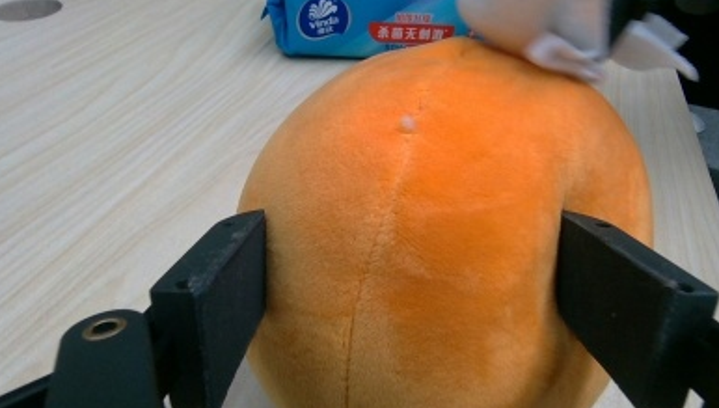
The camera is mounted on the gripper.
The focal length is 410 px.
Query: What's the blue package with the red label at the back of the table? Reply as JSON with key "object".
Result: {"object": "pack of Vinda wipes or tissues"}
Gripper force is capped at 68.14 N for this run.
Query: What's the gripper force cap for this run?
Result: The gripper force is capped at 68.14 N.
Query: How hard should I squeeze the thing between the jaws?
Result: Gently, it's soft and squishy
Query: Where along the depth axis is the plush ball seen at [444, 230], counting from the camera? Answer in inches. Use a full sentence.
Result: The camera is separated from the plush ball seen at [444, 230] by 3.0 in.
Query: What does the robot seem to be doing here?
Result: It seems to be gripping a soft orange plush toy on a table.
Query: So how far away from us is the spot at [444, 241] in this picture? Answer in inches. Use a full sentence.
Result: The estimated depth of the spot at [444, 241] from the camera is 2.9 in.
